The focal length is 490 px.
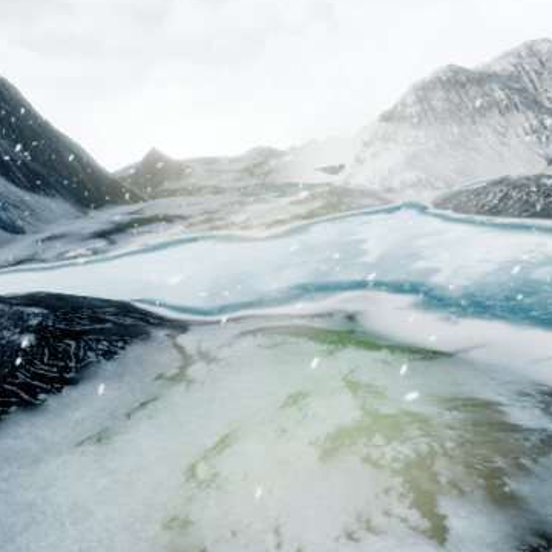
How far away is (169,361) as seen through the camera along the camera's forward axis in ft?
21.2

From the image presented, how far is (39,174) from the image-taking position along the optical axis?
90.0 ft

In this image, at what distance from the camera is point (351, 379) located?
5.00 meters

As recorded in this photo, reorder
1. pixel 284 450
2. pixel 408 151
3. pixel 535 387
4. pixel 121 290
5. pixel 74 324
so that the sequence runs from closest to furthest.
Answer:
pixel 284 450 < pixel 535 387 < pixel 74 324 < pixel 121 290 < pixel 408 151

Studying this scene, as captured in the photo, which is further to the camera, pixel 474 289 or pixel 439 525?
pixel 474 289

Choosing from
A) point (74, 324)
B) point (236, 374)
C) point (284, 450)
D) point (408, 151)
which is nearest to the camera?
point (284, 450)

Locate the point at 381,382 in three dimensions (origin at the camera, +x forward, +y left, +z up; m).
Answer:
(4.89, -1.03, -1.06)

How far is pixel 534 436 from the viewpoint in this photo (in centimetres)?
387

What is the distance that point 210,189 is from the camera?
114 feet

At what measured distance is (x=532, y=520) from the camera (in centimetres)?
299

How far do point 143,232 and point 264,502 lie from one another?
16744mm

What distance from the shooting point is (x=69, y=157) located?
30.7 m

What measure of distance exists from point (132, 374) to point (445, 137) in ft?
66.0

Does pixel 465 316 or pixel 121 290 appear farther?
pixel 121 290

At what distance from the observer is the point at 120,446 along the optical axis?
4.58 m

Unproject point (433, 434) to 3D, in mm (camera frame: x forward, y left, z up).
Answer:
(3770, -1190, -1209)

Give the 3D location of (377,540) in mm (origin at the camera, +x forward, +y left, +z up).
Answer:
(2852, -583, -1525)

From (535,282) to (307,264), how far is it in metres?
5.20

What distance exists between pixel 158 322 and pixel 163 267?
22.4 ft

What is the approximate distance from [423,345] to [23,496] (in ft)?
14.9

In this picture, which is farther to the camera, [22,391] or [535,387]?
[22,391]

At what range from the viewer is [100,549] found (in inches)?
132

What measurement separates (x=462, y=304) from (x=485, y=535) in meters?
5.47
